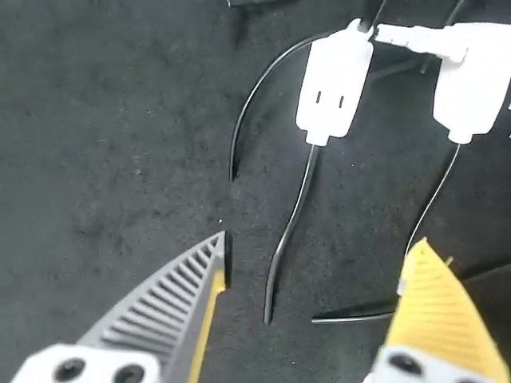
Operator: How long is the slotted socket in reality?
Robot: 6.3cm
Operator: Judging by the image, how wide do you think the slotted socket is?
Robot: 3.1cm
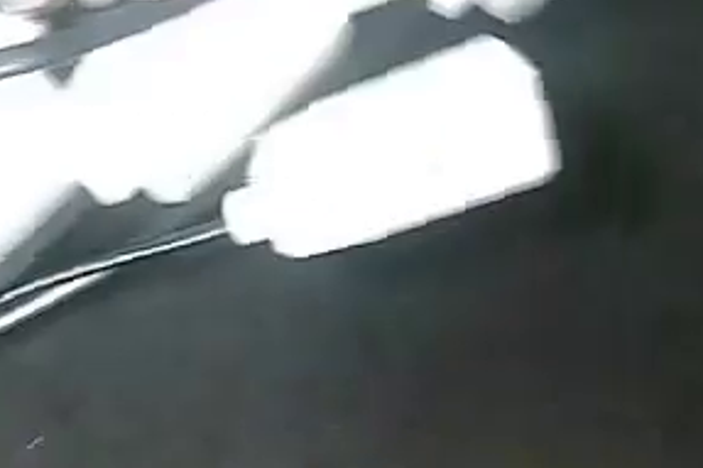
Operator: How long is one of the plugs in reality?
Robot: 6.3cm
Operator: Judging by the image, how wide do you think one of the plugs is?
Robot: 2.7cm
